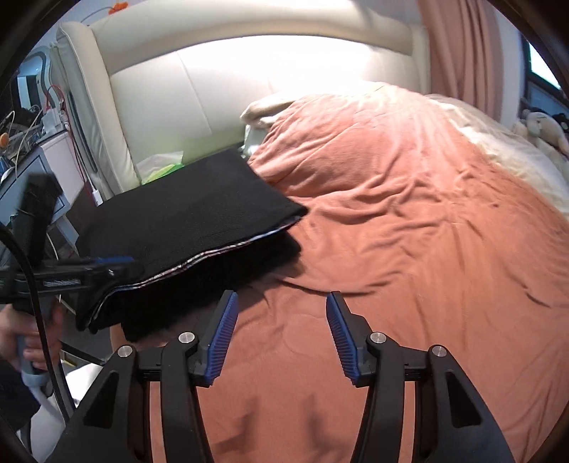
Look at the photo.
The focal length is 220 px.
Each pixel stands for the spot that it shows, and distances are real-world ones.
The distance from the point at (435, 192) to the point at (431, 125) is 14.9 inches.
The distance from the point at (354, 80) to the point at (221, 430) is 50.1 inches.
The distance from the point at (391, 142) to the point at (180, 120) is 25.3 inches.
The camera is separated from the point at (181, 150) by 26.9 inches.
